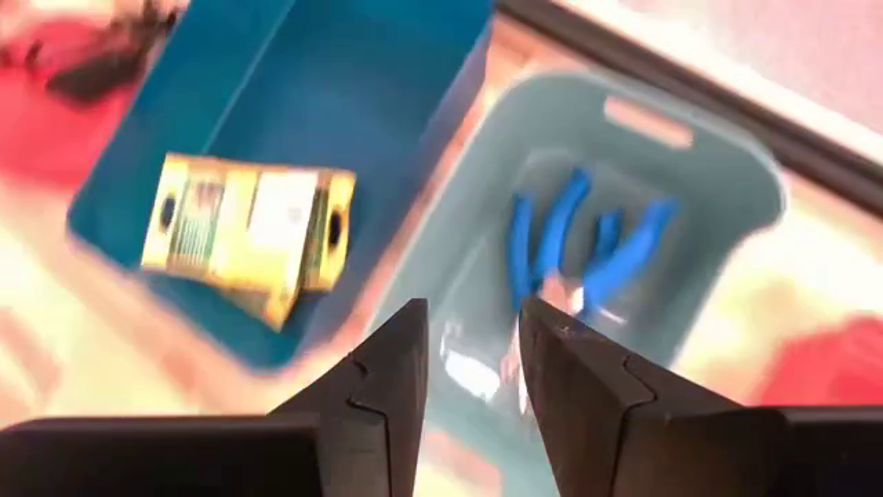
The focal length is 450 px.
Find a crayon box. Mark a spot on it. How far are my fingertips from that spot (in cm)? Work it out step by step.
Where the fingertips would meet: pixel (482, 324), depth ≈ 10.9 cm
Crayon box: pixel (249, 236), depth ≈ 29.5 cm
Forward = object depth - fingertip depth = 29.5 - 10.9 = 18.6 cm
Right of the fingertips ≈ -13.5 cm
Down from the fingertips ≈ -2.6 cm
Straight-line distance = sqrt(forward^2 + right^2 + down^2) = sqrt(18.6^2 + (-13.5)^2 + (-2.6)^2) = 23.1 cm
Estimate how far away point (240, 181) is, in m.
0.30
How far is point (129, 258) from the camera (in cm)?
29.8
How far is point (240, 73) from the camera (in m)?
0.34
